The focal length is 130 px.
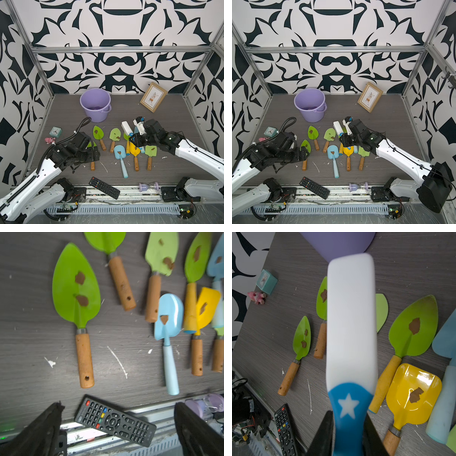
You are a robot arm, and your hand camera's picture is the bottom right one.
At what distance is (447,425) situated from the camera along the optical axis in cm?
16.3

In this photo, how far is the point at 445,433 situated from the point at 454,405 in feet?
0.117

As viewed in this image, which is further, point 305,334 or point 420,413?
point 305,334

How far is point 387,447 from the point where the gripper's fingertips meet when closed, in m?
0.159

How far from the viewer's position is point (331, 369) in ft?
0.252

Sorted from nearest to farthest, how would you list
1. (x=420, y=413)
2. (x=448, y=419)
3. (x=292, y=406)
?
(x=448, y=419), (x=420, y=413), (x=292, y=406)

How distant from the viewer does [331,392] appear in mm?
74

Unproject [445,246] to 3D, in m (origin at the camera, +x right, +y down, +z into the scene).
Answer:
(0.186, -0.166, 0.223)

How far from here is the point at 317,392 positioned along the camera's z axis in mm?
307

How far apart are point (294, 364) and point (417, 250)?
14.40 inches

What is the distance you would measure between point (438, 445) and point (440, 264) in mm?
283

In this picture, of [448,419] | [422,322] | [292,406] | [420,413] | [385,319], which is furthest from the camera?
[292,406]

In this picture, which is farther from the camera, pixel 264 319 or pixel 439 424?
pixel 264 319

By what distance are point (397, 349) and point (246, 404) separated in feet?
1.480

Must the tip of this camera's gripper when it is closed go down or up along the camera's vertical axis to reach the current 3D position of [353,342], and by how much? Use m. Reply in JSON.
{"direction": "up", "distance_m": 0.052}

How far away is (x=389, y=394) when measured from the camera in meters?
0.217

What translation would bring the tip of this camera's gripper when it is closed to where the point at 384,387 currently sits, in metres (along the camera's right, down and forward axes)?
(0.065, 0.018, 0.116)

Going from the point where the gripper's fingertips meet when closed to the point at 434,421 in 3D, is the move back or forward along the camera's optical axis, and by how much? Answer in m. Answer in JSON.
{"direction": "forward", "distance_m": 0.076}

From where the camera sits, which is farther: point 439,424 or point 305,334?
point 305,334

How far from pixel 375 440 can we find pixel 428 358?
20.0cm

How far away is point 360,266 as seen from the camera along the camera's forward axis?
0.078 meters

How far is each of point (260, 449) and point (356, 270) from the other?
19.15 inches

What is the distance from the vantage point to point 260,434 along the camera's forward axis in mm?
358

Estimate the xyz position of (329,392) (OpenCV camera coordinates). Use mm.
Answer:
(-9, 27, 76)

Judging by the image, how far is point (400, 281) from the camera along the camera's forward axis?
25.2 cm

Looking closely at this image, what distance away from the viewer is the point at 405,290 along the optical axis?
0.244 metres

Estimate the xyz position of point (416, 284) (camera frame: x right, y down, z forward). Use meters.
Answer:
(0.140, -0.107, 0.236)
